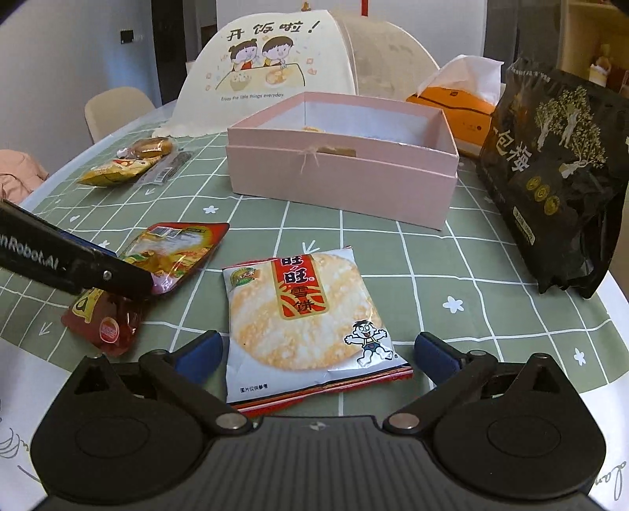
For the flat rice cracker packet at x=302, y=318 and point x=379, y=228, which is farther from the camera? Point x=379, y=228
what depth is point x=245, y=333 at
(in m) 0.14 m
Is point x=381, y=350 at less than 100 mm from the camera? No
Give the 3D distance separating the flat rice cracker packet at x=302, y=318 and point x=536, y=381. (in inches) 4 in
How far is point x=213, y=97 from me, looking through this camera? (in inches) 17 in
